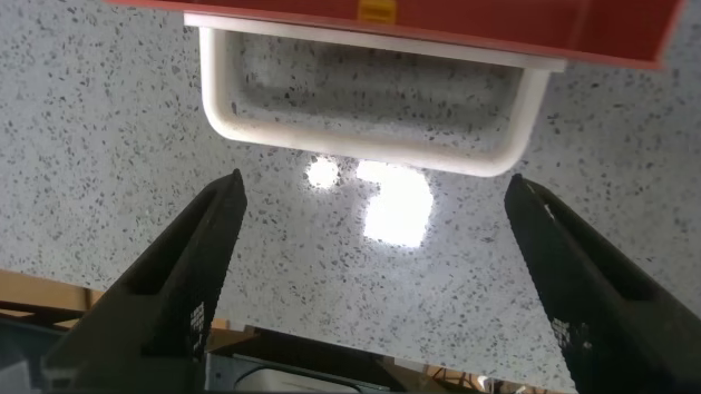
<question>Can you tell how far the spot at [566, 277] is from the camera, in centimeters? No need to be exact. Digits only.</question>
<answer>9</answer>
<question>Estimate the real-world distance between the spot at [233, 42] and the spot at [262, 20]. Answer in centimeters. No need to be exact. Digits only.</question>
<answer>7</answer>
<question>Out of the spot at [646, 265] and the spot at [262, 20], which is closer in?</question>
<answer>spot at [262, 20]</answer>
